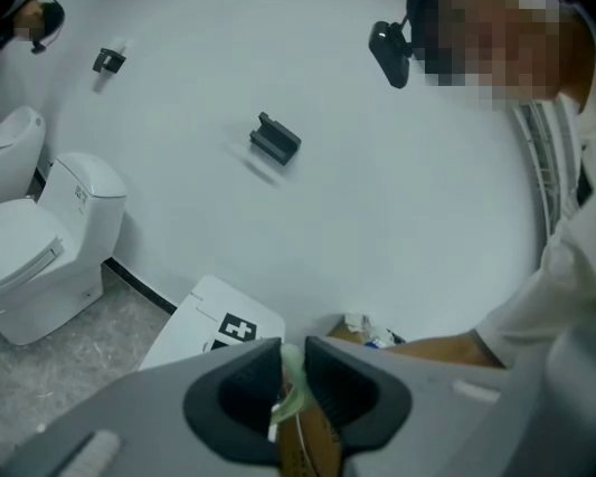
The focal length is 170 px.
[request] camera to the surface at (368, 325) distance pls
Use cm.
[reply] 78.8
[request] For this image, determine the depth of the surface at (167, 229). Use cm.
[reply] 68.2
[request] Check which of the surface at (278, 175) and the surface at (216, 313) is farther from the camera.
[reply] surface at (278, 175)
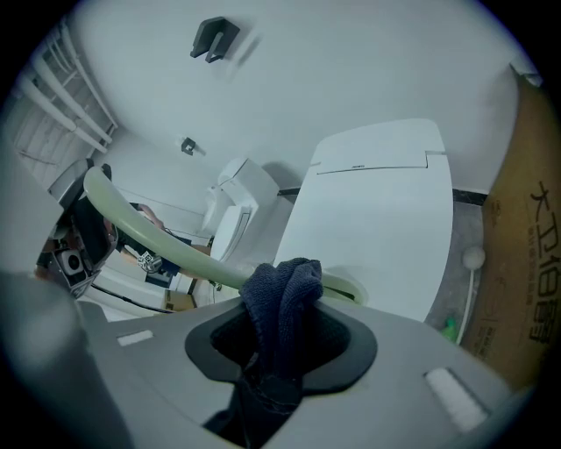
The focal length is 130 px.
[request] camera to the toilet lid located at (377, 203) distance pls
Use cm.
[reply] 24.4
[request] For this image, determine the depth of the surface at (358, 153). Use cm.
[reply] 31.8
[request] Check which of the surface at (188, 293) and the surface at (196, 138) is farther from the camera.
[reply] surface at (188, 293)
